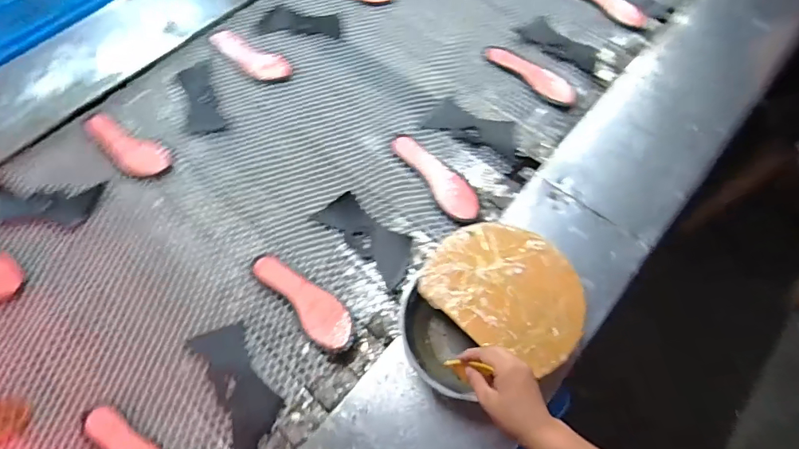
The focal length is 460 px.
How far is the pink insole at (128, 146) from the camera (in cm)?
94.8
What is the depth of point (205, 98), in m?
0.99
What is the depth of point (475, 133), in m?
0.95
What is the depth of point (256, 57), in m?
1.06
